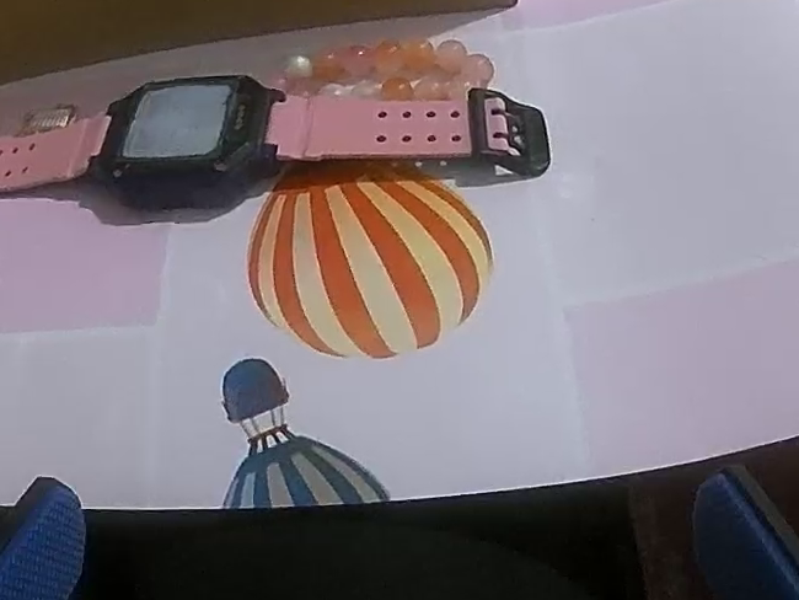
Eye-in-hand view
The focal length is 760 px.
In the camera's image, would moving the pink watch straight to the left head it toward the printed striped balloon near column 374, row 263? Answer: no
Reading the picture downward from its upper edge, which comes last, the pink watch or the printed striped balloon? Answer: the printed striped balloon
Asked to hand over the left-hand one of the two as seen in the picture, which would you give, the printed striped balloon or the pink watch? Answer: the pink watch
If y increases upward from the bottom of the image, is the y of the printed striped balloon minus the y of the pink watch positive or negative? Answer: negative
